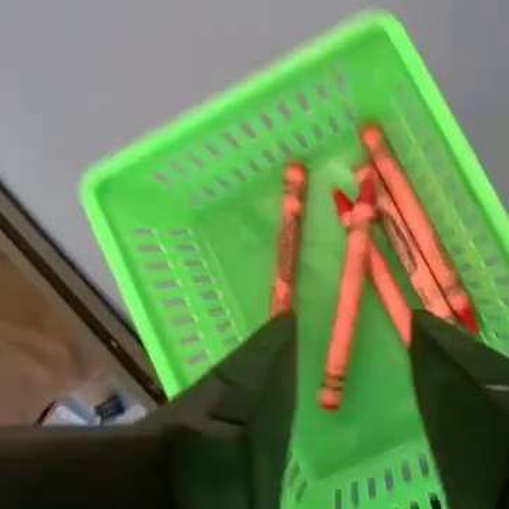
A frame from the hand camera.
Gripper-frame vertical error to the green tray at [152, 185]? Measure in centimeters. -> up by 2.0
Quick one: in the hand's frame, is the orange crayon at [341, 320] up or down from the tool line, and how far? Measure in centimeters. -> down by 3.5
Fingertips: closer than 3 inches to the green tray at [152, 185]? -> nope
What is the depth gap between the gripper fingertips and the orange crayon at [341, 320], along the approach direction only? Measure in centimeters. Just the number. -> 6.9
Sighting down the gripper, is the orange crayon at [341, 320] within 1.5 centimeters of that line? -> nope
